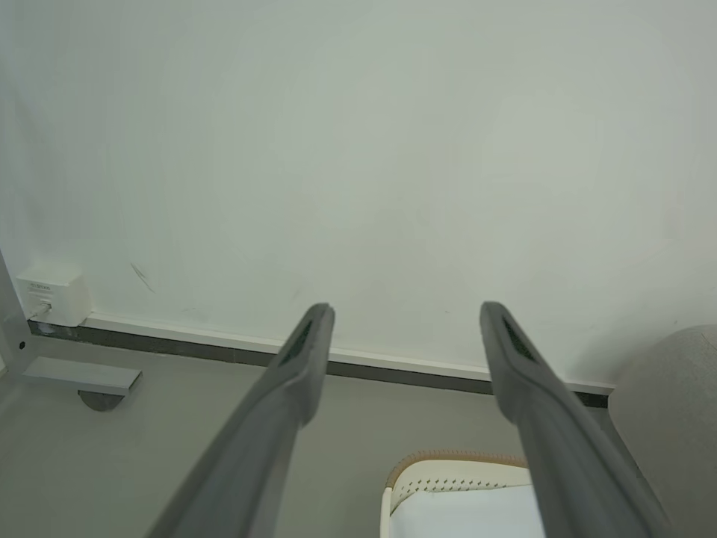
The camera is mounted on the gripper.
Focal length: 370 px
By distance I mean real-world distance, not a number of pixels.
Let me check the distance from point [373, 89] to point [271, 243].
The distance is about 29.0cm.
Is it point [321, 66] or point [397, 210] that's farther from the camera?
Probably point [397, 210].
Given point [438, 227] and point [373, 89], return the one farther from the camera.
Point [438, 227].
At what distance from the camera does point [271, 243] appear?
63.0cm from the camera.
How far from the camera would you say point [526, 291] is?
It's about 64.5cm away.
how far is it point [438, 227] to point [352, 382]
~37.1cm
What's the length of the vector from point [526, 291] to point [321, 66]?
About 49.7cm apart.
